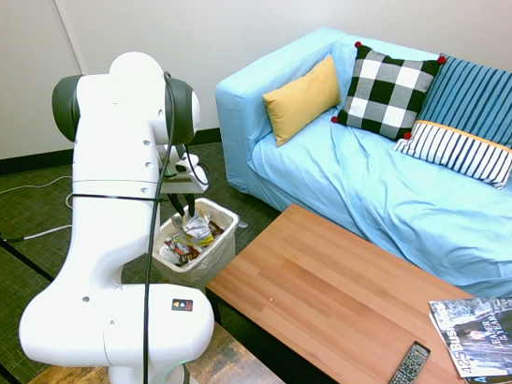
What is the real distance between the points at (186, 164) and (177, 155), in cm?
10.0
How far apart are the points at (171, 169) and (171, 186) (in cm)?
8.6
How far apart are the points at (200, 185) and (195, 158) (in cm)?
8.1
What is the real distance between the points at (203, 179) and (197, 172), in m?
0.028
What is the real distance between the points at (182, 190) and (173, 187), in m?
0.029
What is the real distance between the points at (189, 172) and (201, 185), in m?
0.055
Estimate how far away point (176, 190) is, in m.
1.122
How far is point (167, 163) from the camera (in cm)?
95.0
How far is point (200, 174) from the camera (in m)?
1.072
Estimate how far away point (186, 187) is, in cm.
110.1
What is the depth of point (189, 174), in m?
1.055
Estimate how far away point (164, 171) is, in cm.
105.5
